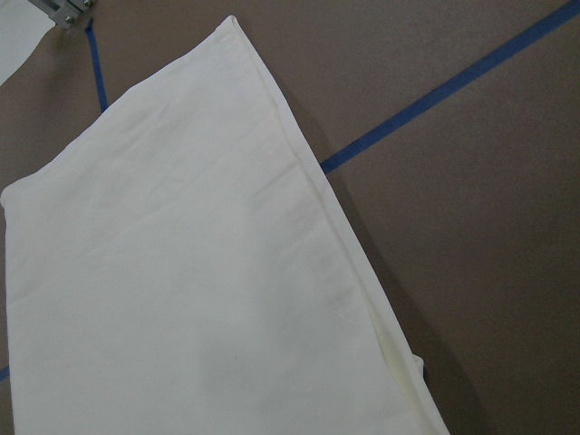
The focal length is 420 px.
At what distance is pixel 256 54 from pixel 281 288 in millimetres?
201

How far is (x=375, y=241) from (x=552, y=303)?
0.311ft

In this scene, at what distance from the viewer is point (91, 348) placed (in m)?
0.336

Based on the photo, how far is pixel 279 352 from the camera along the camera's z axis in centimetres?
26.0

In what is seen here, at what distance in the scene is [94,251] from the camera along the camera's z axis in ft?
1.231

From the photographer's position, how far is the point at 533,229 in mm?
215

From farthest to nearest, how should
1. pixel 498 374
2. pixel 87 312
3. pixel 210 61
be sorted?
pixel 210 61 → pixel 87 312 → pixel 498 374

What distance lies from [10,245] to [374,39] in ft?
1.369

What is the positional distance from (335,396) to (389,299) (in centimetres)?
6.2

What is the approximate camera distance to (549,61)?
0.772ft

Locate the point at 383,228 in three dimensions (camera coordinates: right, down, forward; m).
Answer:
(0.056, 0.008, 0.253)

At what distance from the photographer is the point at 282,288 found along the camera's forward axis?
0.270 m

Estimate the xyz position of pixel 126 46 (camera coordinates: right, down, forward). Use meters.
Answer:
(-0.178, -0.184, 0.453)

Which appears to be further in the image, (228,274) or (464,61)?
(228,274)

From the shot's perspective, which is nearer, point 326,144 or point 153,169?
point 326,144

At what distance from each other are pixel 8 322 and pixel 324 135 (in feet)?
1.167

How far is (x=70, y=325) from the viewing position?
358 mm

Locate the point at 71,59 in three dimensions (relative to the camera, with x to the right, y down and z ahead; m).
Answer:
(-0.265, -0.189, 0.503)

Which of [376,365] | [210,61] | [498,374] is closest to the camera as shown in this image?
[498,374]

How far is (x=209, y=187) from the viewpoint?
0.332 meters

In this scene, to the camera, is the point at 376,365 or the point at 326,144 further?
the point at 326,144

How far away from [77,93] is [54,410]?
33.0cm

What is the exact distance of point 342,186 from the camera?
276 mm
